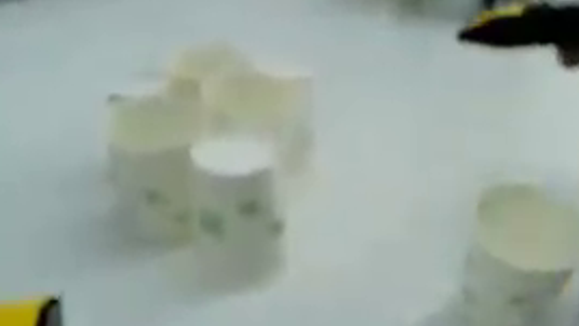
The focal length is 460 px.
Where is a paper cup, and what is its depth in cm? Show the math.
Position in the image: (238, 227)
Endpoints: (195, 209), (277, 205)
Apparent size = √((277 − 195)² + (209 − 205)²) = 82 px
Actual size ≈ 4.8 cm
Depth = focal length × actual size / apparent size = 460 × 4.8 / 82 = 26.9 cm
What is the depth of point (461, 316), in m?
0.257
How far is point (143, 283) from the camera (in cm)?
26.7
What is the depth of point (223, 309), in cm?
25.5
